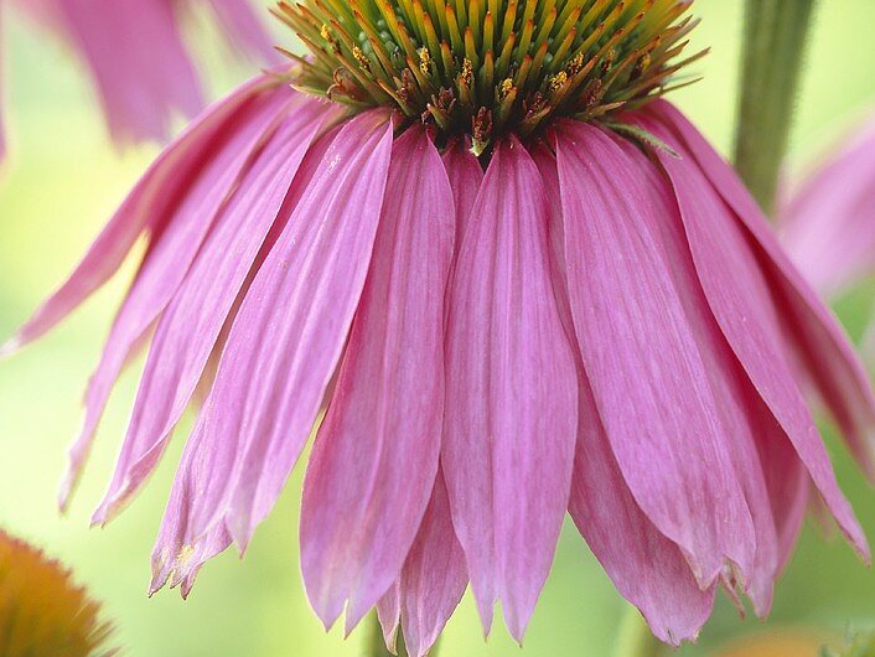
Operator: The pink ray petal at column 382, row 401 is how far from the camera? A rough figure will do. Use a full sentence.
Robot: From where the picture was taken, the pink ray petal at column 382, row 401 is about 0.22 metres away.
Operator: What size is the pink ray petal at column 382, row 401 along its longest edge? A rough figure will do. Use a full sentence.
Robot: Based on the photo, the length of the pink ray petal at column 382, row 401 is estimated at 0.04 metres.
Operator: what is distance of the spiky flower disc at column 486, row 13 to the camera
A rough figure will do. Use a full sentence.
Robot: The distance from the camera to the spiky flower disc at column 486, row 13 is 0.24 metres.
